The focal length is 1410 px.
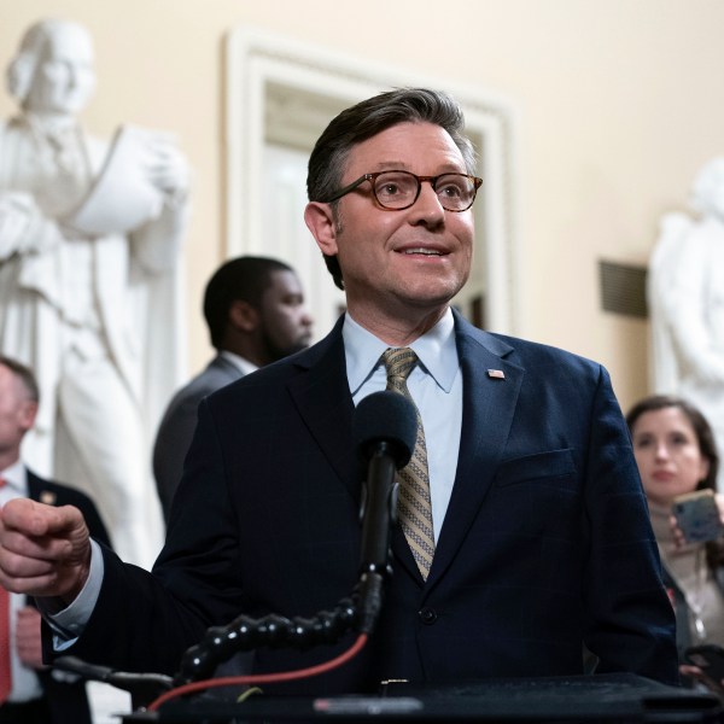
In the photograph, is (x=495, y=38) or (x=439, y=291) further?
(x=495, y=38)

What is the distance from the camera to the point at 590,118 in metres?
8.95

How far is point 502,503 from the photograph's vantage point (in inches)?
75.5

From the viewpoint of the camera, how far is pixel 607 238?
8.82 metres

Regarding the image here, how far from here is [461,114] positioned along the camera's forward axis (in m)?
2.22

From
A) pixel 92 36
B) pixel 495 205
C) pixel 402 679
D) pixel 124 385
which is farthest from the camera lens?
pixel 495 205

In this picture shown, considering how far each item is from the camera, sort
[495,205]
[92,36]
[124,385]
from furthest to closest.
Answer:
[495,205] → [92,36] → [124,385]

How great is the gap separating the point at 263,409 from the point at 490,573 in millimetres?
468

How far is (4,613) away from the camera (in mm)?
3812

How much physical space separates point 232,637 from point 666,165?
8.22 m

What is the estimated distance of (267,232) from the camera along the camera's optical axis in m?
7.95

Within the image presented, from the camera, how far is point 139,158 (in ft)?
19.6

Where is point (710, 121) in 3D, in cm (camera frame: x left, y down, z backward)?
(-234, -162, -946)

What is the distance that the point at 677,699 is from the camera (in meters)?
1.18

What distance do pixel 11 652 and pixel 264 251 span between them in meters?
4.27

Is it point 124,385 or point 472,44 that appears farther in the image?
point 472,44

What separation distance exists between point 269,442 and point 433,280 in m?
0.34

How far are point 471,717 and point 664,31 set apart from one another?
884 cm

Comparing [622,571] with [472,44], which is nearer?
[622,571]

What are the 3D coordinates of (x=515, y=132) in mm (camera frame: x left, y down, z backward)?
(-930, -1389, -8500)

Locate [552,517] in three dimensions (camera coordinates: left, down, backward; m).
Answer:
(-0.26, 0.21, -1.94)

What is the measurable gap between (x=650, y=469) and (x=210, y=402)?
2.38 meters

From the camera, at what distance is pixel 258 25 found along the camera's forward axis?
7.68 meters
